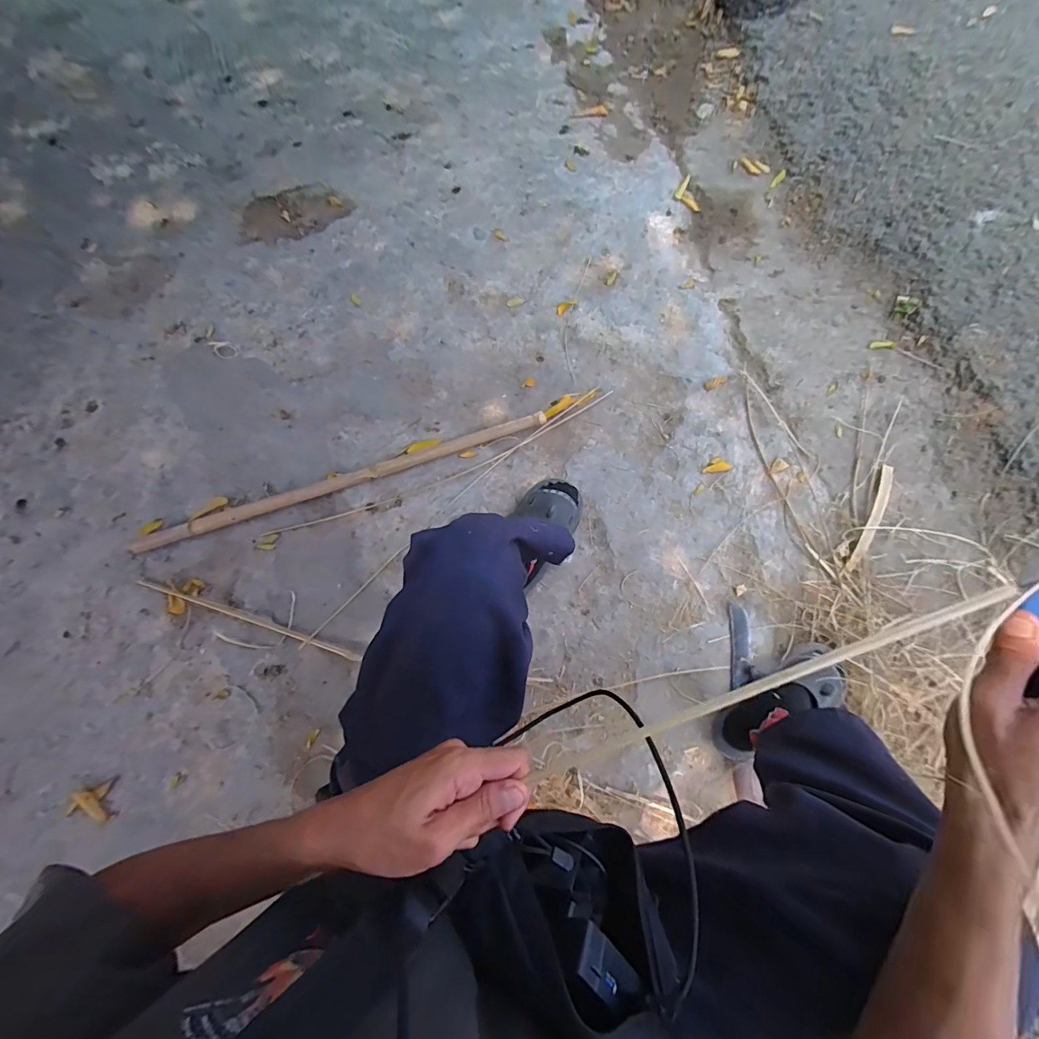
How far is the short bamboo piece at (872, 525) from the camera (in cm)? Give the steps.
Endpoints: (891, 465), (851, 572)
Actual size ~ 24.3 cm
Size in the image = sqrt((891 - 851)**2 + (572 - 465)**2) = 114 px
Focal length ~ 440 px
Distance from the camera = focal length * actual size / size in the image = 440 * 24.3 / 114 = 93.8 cm
